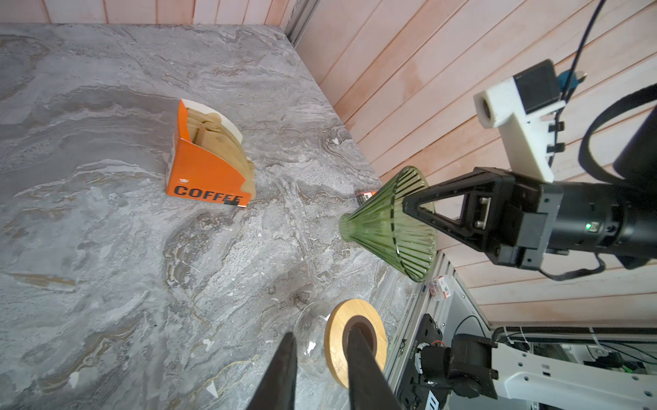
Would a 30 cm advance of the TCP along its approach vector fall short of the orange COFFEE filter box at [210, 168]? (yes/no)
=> No.
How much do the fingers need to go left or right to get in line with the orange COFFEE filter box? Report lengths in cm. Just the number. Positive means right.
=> -13.2
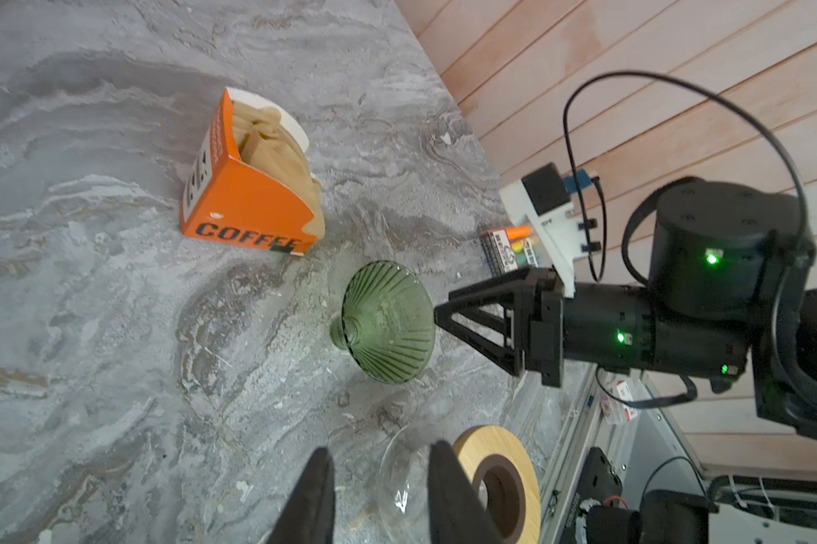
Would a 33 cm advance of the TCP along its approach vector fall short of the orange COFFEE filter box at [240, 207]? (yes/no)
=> No.
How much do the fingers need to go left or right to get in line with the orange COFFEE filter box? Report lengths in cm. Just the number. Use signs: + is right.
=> -10.3
